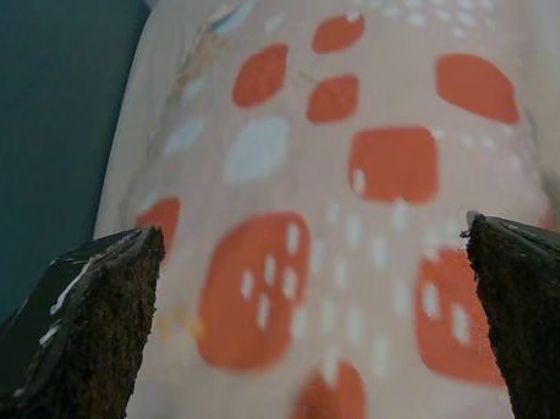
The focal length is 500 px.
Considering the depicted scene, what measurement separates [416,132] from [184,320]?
0.178 metres

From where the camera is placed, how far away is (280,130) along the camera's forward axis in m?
0.343

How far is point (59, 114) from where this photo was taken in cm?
59.2

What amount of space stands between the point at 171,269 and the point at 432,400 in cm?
16.7

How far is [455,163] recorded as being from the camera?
0.293 metres

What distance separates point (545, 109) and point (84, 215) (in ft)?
1.691

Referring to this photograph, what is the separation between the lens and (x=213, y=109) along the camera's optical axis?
0.397 m

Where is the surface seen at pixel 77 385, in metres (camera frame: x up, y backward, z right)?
(-0.024, -0.068, -0.028)

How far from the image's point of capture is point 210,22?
0.566 m

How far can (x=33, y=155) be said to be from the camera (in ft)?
1.745

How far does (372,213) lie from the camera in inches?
11.10

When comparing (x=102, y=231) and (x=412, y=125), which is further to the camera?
(x=102, y=231)

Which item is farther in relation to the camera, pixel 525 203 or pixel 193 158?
pixel 193 158

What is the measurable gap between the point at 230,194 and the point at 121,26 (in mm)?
593

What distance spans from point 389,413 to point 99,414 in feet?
0.615

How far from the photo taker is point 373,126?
31.5 cm

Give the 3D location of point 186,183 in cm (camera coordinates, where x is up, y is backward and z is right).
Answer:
(1.8, -35.5, -6.7)

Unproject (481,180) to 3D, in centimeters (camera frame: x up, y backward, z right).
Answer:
(1.7, -29.0, 11.6)

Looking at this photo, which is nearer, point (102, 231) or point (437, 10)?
point (437, 10)

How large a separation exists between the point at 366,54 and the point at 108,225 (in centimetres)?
36.5

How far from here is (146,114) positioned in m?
0.690

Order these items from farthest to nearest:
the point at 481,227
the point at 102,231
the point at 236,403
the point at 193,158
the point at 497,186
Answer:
1. the point at 102,231
2. the point at 193,158
3. the point at 497,186
4. the point at 236,403
5. the point at 481,227

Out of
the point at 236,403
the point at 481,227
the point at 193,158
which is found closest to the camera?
the point at 481,227
